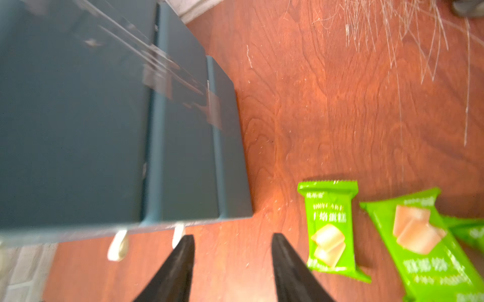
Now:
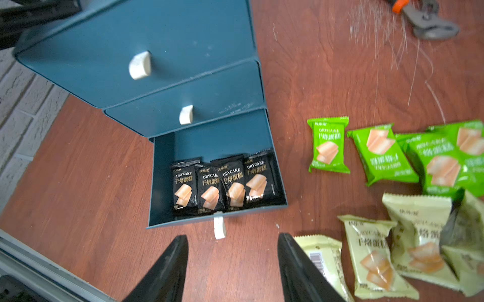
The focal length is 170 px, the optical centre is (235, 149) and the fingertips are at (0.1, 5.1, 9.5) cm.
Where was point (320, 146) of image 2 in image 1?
[317, 233]
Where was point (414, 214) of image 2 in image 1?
out of view
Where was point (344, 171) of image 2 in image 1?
[360, 277]
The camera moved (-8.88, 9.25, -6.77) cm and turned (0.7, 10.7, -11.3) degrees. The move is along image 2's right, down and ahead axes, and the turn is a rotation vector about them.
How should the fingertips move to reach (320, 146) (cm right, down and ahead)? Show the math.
Same point in image 1: (317, 233)
Lens distortion: small
With the camera's turn undone = (317, 233) rotated by (-0.7, -10.7, 11.3) degrees = (265, 241)
Shift in y = 241 − 146 = 95 px
Pixels from centre = 241 − 149 = 92 px
Depth = (focal length × move down − pixels from centre × move ahead) / shift = (170 × 9.25 − 92 × (-6.77)) / 95 = (1572.5 − (-622.84)) / 95 = 2195.34 / 95 = 23.1 cm
Right of the camera = (x − centre x) × depth / focal length = (320 − 235) × 23.1 / 170 = 11.6 cm
Down from the camera = (y − centre y) × depth / focal length = (146 − 149) × 23.1 / 170 = -0.4 cm
From the fingertips = (right, down, depth) − fingertips = (11.6, -0.4, 23.1) − (0.1, 5.1, 9.5) = (11.5, -5.5, 13.6) cm
Would closing now pinch that exact spot? no
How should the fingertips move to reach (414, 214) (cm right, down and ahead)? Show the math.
Same point in image 1: out of view, so can't triangulate
Estimated depth ≈ 17.3 cm
Right of the camera ≈ 18.4 cm
Down from the camera ≈ 6.3 cm
From the fingertips = (right, down, depth) − fingertips = (18.4, 6.3, 17.3) − (0.1, 5.1, 9.5) = (18.3, 1.2, 7.8) cm
Would closing now pinch that exact spot? no
